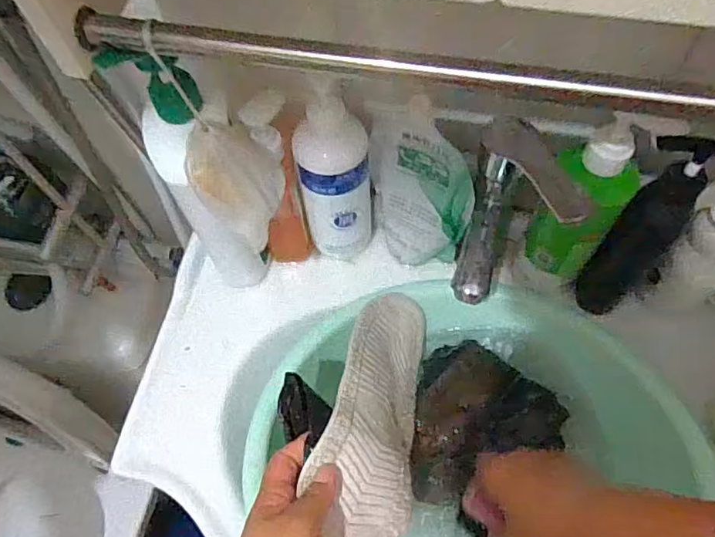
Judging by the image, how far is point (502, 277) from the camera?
1.878ft

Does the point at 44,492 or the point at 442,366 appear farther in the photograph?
the point at 44,492

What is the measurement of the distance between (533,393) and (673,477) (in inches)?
5.11

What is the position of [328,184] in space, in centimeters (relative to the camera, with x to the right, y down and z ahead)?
(-2.5, -7.2, 47.5)

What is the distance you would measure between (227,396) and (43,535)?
2.764ft

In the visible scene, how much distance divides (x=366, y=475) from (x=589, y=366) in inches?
9.49

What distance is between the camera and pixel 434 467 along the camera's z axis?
0.51 metres

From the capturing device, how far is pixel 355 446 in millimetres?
402

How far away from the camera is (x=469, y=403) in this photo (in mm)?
536

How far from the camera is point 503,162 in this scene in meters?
0.43

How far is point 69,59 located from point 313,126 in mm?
177

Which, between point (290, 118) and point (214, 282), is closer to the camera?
point (290, 118)

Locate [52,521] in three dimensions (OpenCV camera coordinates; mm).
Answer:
(-611, 505, 1109)

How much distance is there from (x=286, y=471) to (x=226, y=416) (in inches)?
6.71

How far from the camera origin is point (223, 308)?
0.57 metres

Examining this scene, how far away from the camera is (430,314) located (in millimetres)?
586

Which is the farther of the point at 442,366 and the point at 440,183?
the point at 442,366

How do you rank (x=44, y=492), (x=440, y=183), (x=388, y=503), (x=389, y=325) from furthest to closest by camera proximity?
(x=44, y=492) > (x=389, y=325) > (x=440, y=183) > (x=388, y=503)

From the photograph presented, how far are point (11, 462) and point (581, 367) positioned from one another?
3.456ft

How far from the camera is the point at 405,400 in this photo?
51.0 centimetres

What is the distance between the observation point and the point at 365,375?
18.19 inches

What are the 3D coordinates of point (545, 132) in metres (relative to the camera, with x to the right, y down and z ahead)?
(0.141, -0.102, 0.418)

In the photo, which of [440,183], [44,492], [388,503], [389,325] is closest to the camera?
[388,503]
